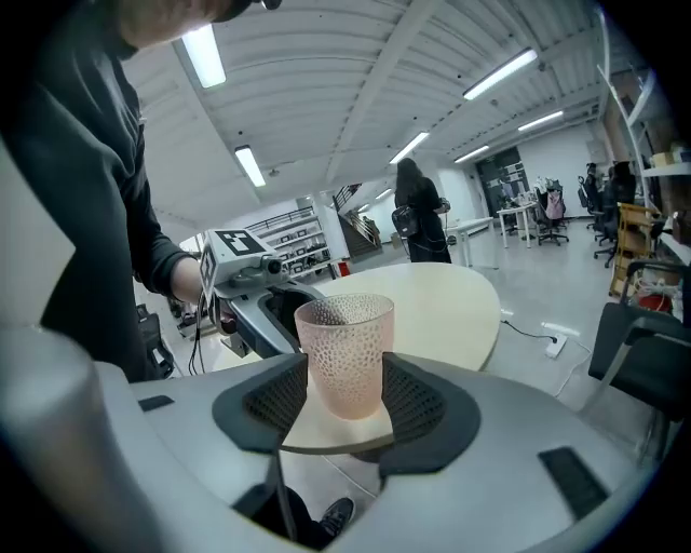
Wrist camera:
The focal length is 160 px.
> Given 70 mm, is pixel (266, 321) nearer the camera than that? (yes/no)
no
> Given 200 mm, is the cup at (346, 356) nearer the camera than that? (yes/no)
yes
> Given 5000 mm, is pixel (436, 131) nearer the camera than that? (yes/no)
yes
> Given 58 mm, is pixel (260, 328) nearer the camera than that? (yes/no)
no
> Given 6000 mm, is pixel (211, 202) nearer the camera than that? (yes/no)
yes
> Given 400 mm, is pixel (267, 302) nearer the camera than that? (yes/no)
yes
